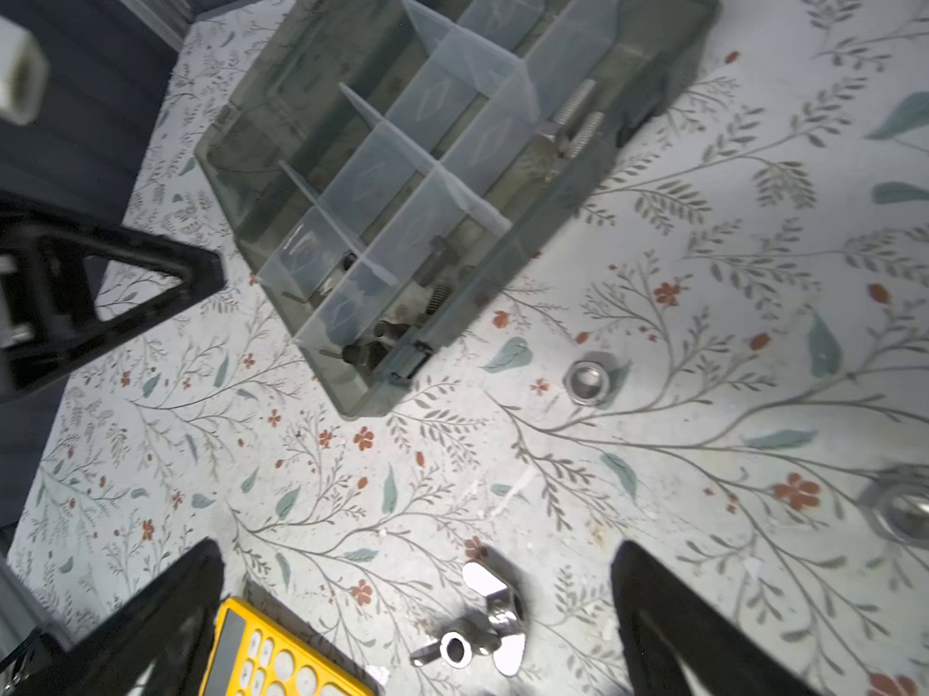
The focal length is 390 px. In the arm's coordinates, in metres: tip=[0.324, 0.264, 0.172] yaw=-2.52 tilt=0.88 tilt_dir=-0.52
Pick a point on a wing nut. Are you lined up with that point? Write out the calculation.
Wing nut: at (506, 620)
Spot straight below the gripper: (533, 507)
Offset right in the picture ≈ -0.017 m
Offset up in the picture ≈ -0.053 m
Picture right, in the arm's axes = (cos(yaw), sin(yaw)) = (cos(-2.52), sin(-2.52)) = (-0.813, -0.582)
Picture up, in the arm's axes = (-sin(yaw), cos(yaw)) = (0.582, -0.813)
Move = offset right · picture right + offset up · picture up = -0.017 · (-0.813, -0.582) + (-0.053) · (0.582, -0.813) = (-0.017, 0.053) m
Goal = tip + move = (0.324, 0.264) + (-0.017, 0.053) = (0.307, 0.317) m
Distance to move = √((-0.017)² + 0.053²) = 0.056 m
Lined up (within 0.02 m)? 0.056 ≥ 0.02, so no
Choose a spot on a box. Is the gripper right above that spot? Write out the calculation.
Box: at (267, 138)
Spot straight below the gripper: (533, 507)
Offset right in the picture ≈ -0.246 m
Offset up in the picture ≈ 0.340 m
Picture right, in the arm's axes = (cos(yaw), sin(yaw)) = (cos(-2.52), sin(-2.52)) = (-0.813, -0.582)
Picture up, in the arm's axes = (-sin(yaw), cos(yaw)) = (0.582, -0.813)
Move = offset right · picture right + offset up · picture up = -0.246 · (-0.813, -0.582) + 0.340 · (0.582, -0.813) = (0.398, -0.133) m
Goal = tip + move = (0.324, 0.264) + (0.398, -0.133) = (0.722, 0.131) m
Distance to move = √(0.398² + (-0.133)²) = 0.420 m
Lined up (within 0.02 m)? 0.420 ≥ 0.02, so no
